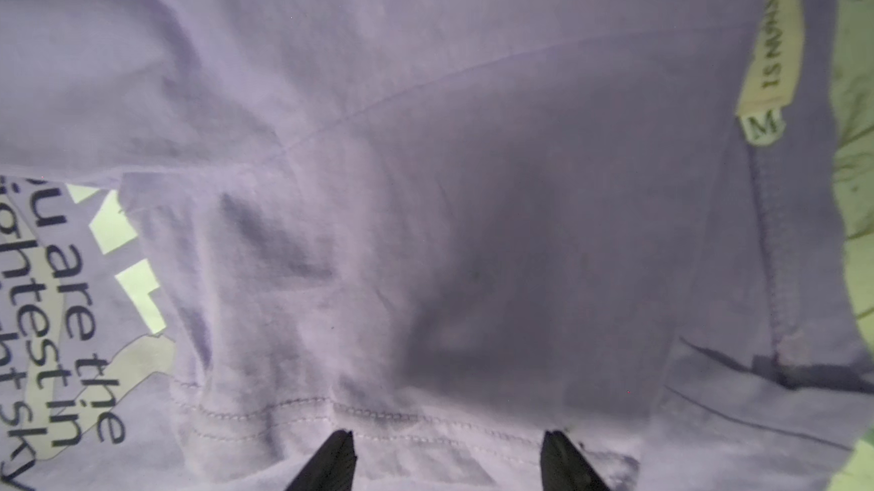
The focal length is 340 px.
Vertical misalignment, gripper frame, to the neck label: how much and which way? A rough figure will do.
0.09 metres up

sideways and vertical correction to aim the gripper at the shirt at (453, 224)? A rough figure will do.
0.00 metres to the right; 0.05 metres up

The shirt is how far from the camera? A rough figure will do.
0.11 metres

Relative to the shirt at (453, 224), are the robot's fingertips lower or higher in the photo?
lower

